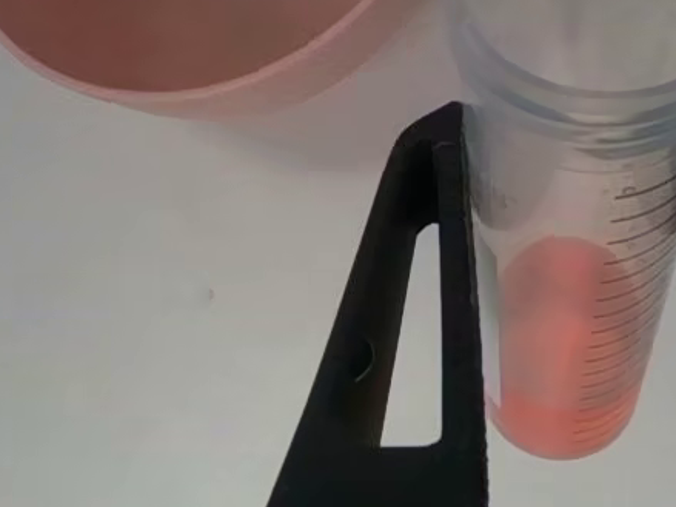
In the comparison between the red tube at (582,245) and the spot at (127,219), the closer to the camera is the red tube at (582,245).
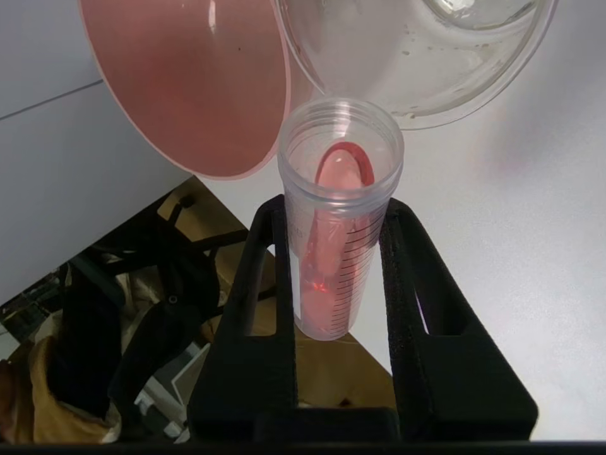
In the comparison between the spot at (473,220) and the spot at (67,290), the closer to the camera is the spot at (473,220).
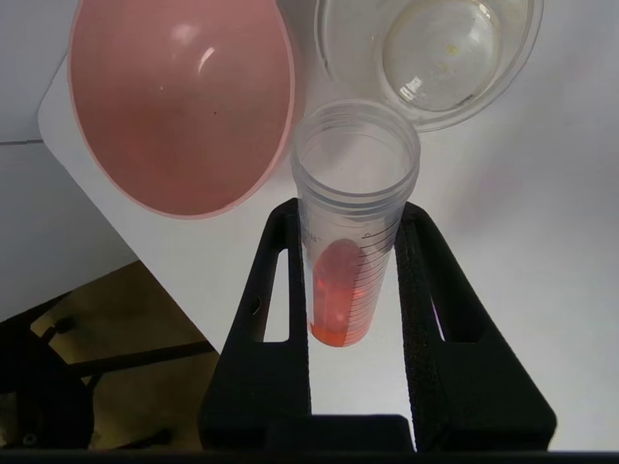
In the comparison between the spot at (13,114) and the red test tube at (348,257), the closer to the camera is the red test tube at (348,257).
